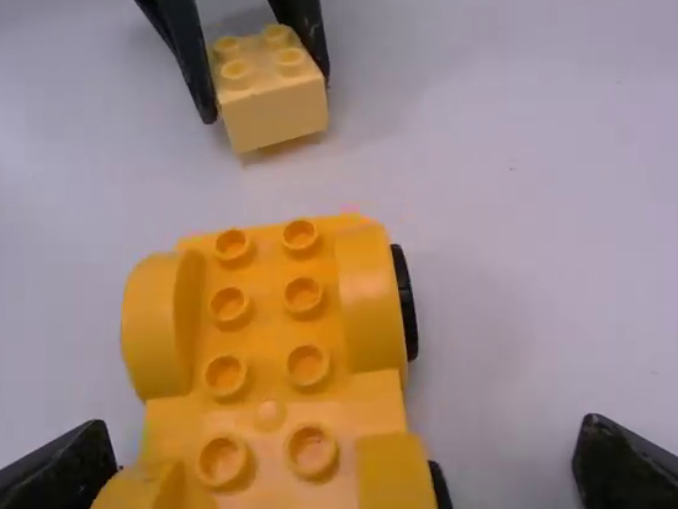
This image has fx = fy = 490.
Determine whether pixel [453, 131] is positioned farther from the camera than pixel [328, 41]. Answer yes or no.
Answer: no
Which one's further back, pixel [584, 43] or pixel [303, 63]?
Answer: pixel [584, 43]
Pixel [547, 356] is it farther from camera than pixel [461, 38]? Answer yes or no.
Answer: no
